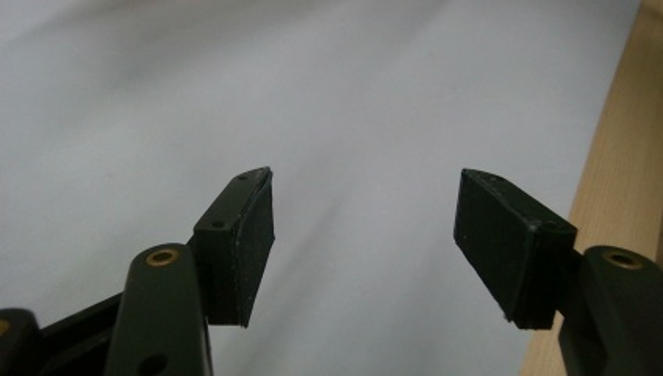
- The spot at pixel column 5, row 253 from the spot at pixel column 86, row 279, distance (cm)?
- 3.6 centimeters
- Distance, the spot at pixel column 182, row 122 to the spot at pixel column 519, row 69 (cm)?
- 22.4 centimeters
- am i right that the spot at pixel column 86, row 279 is further from camera than the spot at pixel column 519, row 69
Return a boolean.
- false
- how far away is the spot at pixel column 573, row 216 from the camera in this shot
Report lengths in cm.
- 21.9 centimeters
- What's the distance to the spot at pixel column 182, row 122 from the camera position (cm)?
- 17.9 centimeters
- If I'm looking through this camera, how far away is the spot at pixel column 5, row 253 (cm)?
- 14.4 centimeters
